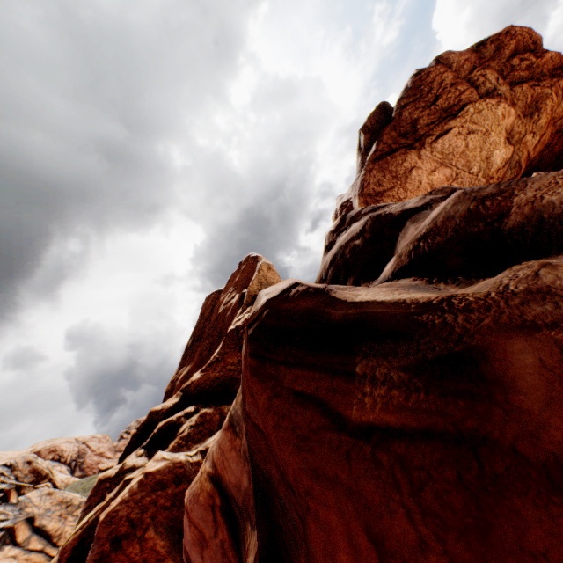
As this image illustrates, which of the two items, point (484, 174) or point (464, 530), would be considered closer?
point (464, 530)

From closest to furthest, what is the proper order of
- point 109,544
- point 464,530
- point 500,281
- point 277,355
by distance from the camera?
point 464,530 < point 500,281 < point 277,355 < point 109,544

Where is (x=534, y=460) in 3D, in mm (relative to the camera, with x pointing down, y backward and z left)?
(1356, -2133, -1916)

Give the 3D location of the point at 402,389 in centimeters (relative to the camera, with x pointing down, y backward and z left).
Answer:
(108, -282, -121)

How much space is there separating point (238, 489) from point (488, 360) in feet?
20.2

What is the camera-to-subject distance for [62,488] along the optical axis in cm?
6588

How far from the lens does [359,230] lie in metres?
8.10

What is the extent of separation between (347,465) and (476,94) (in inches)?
1199

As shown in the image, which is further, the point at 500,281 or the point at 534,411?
the point at 500,281

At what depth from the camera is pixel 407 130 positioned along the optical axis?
86.4 ft

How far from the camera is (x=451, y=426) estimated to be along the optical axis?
2443mm

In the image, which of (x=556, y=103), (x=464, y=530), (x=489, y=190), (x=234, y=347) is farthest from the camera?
(x=556, y=103)

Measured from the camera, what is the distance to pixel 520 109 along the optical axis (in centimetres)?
2320

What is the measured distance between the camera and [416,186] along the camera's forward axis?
987 inches

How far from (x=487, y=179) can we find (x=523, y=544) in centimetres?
2867

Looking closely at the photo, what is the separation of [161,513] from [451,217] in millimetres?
12685

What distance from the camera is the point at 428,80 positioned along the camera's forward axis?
24.9 m

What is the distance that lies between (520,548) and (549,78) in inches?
1343

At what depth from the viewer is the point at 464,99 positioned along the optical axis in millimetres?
23031

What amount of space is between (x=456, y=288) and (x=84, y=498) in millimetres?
44400

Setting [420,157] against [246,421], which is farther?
[420,157]

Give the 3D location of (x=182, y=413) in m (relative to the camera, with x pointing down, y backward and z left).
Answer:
(6.91, -14.80, 5.20)

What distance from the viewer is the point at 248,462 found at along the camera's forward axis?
20.0 ft
